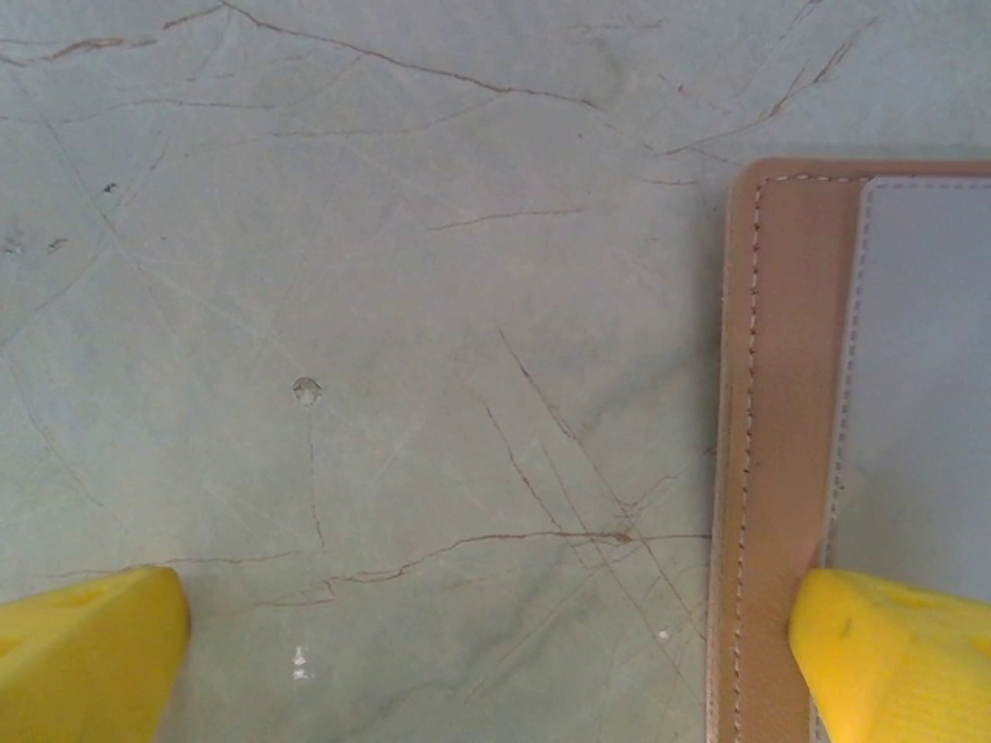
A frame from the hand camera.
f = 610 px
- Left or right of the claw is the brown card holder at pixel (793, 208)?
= right
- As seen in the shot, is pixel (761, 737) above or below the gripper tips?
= below
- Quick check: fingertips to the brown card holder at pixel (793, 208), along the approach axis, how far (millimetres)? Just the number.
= 24
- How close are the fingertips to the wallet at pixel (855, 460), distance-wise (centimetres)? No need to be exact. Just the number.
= 6
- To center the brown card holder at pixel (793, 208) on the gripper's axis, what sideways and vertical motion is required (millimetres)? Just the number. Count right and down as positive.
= 45, -55
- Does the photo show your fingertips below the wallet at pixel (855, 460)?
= yes
